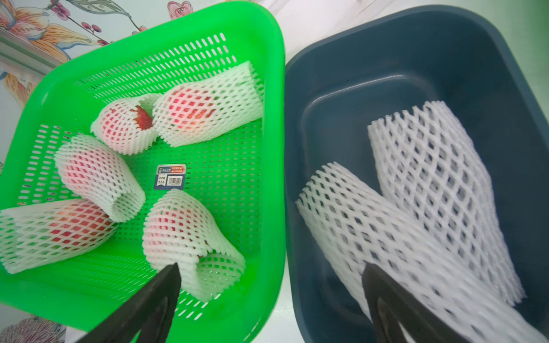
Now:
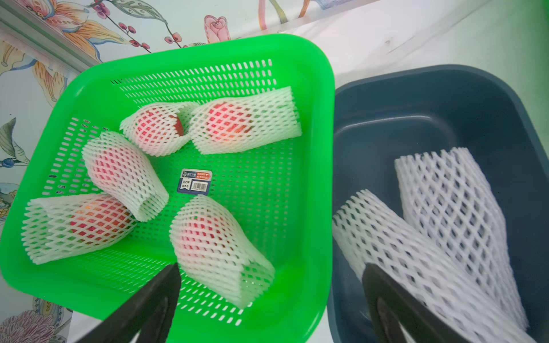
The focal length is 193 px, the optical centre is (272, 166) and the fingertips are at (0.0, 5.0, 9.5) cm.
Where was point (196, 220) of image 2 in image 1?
[161, 214]
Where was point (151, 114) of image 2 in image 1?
[113, 111]
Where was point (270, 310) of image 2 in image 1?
[234, 300]
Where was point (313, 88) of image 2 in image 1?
[265, 56]
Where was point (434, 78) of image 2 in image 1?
[403, 25]
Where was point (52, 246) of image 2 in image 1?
[24, 254]
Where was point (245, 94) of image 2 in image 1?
[207, 77]
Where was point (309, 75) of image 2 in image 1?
[261, 43]
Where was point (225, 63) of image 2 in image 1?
[177, 45]
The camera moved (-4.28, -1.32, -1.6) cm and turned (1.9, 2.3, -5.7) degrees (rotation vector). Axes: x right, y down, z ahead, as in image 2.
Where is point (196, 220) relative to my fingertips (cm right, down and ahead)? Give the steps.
Same point in image 1: (161, 214)
Lens distortion: small
Without the rotation = (161, 214) rotated by (-1.9, -2.3, 5.7) degrees = (145, 210)
Disparity in x = 145 - 196 = -51 px
Pixels from centre = 145 - 272 = -127 px
Depth = (focal length · move right - pixels from centre · move ahead) / disparity = (193 · (-4.28) - (-127) · (-1.6)) / (-51) = (-826.04 - 203.2) / (-51) = -1029.24 / (-51) = 20.2 cm
Right of the camera ≈ -7.9 cm
Down from the camera ≈ 5.2 cm
Offset = (right, down, depth) - fingertips = (-7.9, 5.2, 20.2) - (0.0, 5.0, 9.5) = (-7.9, 0.2, 10.7) cm
Between the fingers? no
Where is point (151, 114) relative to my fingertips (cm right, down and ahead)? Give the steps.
Same point in image 1: (113, 111)
Lens distortion: small
Without the rotation = (113, 111) rotated by (-1.9, -2.3, 5.7) degrees = (108, 100)
Disparity in x = 108 - 151 = -43 px
Pixels from centre = 108 - 272 = -164 px
Depth = (focal length · move right - pixels from centre · move ahead) / disparity = (193 · (-4.28) - (-164) · (-1.6)) / (-43) = (-826.04 - 262.4) / (-43) = -1088.44 / (-43) = 25.3 cm
Right of the camera ≈ -15.9 cm
Down from the camera ≈ -6.4 cm
Offset = (right, down, depth) - fingertips = (-15.9, -6.4, 25.3) - (0.0, 5.0, 9.5) = (-15.9, -11.4, 15.8) cm
Between the fingers? no
